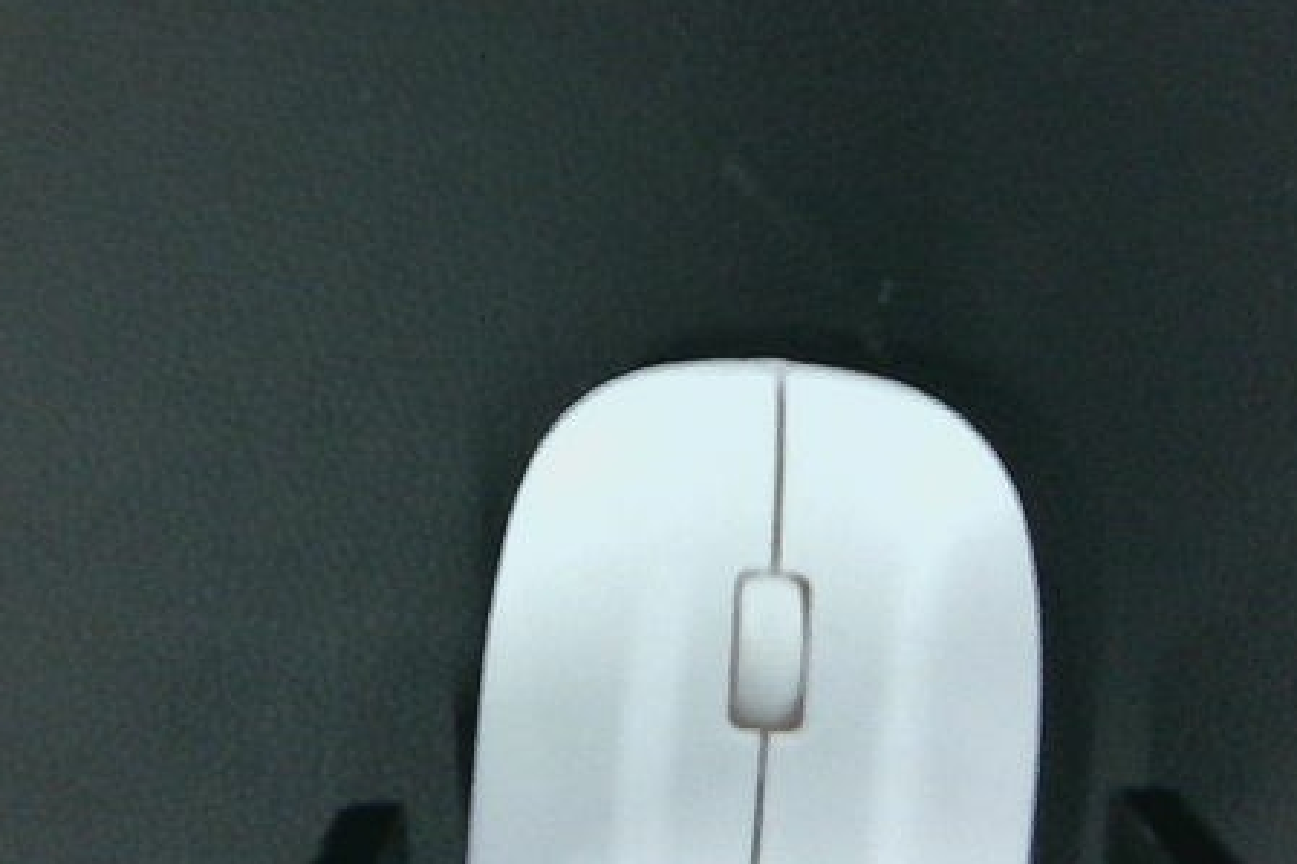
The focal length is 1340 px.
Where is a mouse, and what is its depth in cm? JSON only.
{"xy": [758, 720], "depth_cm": 13.9}
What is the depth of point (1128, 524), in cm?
15.6
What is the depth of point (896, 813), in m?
0.140
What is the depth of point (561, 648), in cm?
13.8
